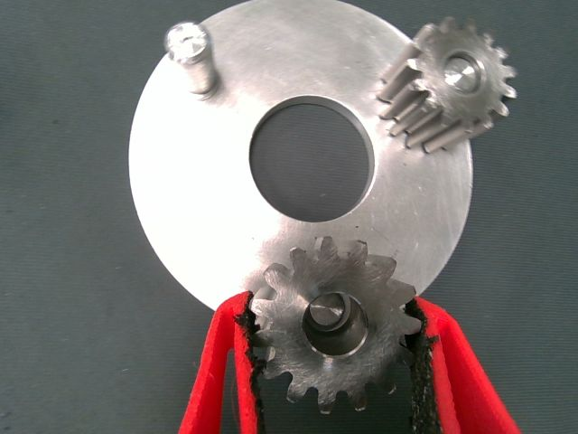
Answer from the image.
For this image, determine the depth of the spot at pixel column 114, row 168. In mm, please. No need to be exact. -> About 132 millimeters
Report the depth value at the round shiny carrier disc near column 209, row 200. In mm, please. No need to be exact. -> About 133 millimeters
Could you estimate how far the spot at pixel column 36, row 254 is from the camera? In mm, please. No need to be exact. -> About 125 millimeters
How far does the camera sit from the spot at pixel column 70, row 192? In mm, please. No need to be exact. -> About 129 millimeters
Looking at this photo, what's the depth of the spot at pixel column 250, row 49? In mm, please. No need to be exact. -> About 141 millimeters
